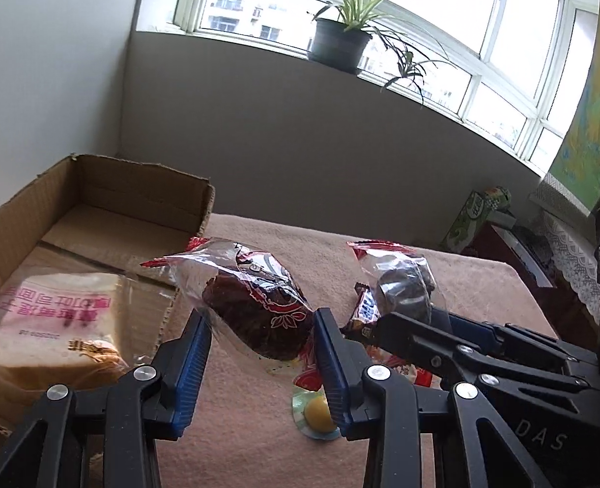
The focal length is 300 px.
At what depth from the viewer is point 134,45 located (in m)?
0.493

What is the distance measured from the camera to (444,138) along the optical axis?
2.603ft

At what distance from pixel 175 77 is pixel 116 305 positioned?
2.000 feet

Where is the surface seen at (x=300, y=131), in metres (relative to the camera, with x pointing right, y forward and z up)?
(0.004, 0.712, 0.278)

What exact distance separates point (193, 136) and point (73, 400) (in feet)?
2.321

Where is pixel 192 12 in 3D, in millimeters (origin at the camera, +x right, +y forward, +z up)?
(-429, 966, 1008)

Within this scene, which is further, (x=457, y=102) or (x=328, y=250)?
(x=457, y=102)

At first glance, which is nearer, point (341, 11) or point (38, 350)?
point (38, 350)

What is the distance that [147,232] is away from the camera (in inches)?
10.67

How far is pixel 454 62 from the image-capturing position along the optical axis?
4.312ft

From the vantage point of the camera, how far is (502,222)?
0.894 metres

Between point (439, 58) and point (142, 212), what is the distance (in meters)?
1.717

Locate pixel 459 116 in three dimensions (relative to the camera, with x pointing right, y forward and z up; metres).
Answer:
(0.990, 1.537, 0.753)

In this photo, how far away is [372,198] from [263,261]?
0.813m

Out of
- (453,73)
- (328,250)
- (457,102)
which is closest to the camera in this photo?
(328,250)

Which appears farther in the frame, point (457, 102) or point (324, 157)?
point (457, 102)

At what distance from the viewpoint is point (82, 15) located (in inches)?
10.37

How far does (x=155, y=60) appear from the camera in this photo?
53.1 cm

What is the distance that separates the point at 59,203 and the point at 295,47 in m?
1.344

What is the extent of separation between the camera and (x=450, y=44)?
1.243m

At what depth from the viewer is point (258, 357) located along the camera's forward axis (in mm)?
100

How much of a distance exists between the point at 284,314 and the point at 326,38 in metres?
0.717

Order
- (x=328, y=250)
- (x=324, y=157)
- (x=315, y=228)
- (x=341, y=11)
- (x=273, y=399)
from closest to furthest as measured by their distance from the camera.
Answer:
1. (x=273, y=399)
2. (x=328, y=250)
3. (x=341, y=11)
4. (x=324, y=157)
5. (x=315, y=228)
